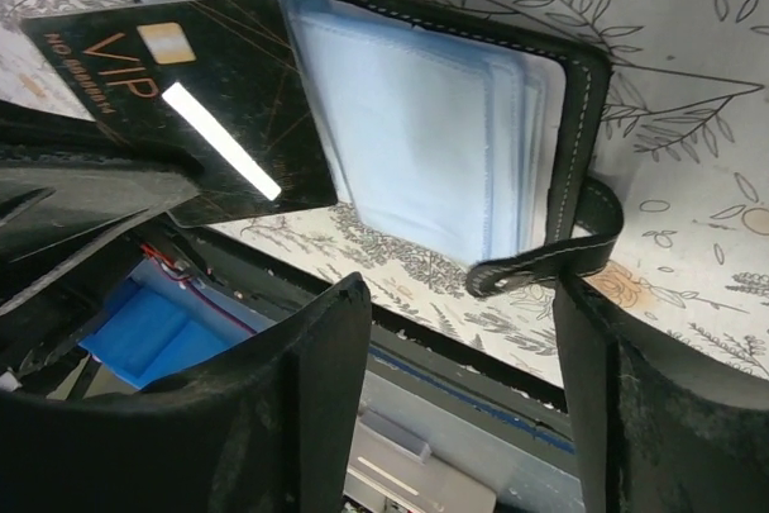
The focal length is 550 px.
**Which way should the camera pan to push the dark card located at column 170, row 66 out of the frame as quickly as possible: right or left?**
Right

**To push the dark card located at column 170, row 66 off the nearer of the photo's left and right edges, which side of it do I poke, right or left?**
Right

